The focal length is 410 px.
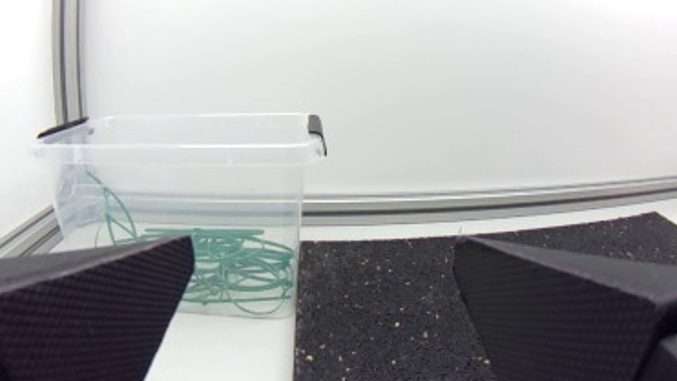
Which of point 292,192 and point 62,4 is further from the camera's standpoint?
point 62,4

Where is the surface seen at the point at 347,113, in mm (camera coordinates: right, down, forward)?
(14, -115, 617)

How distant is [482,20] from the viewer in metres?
0.58

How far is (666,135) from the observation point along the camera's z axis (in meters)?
0.68

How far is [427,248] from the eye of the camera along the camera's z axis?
0.51 meters

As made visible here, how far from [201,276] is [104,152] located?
0.466ft

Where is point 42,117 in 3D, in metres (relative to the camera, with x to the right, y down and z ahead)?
(-0.438, -0.095, 0.494)

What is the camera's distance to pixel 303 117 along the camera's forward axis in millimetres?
468

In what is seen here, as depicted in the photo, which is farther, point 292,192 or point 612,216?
point 612,216

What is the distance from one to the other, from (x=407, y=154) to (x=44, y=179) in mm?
567

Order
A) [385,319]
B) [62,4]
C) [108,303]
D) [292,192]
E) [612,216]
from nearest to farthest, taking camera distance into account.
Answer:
[108,303] < [292,192] < [385,319] < [62,4] < [612,216]

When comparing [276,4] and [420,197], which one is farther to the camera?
[420,197]

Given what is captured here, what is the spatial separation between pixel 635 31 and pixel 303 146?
0.72 metres

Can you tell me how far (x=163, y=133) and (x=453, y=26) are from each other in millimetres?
450

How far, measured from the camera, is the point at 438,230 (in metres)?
0.60

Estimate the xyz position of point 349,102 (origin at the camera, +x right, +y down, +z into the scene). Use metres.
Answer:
(0.017, -0.131, 0.612)

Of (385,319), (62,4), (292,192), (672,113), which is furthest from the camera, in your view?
(672,113)

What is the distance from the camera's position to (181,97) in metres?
0.59

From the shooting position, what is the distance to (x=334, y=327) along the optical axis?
360mm

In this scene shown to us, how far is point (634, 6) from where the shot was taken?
588mm

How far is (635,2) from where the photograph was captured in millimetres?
586

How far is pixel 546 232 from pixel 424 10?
377mm

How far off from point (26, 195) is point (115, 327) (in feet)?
1.83
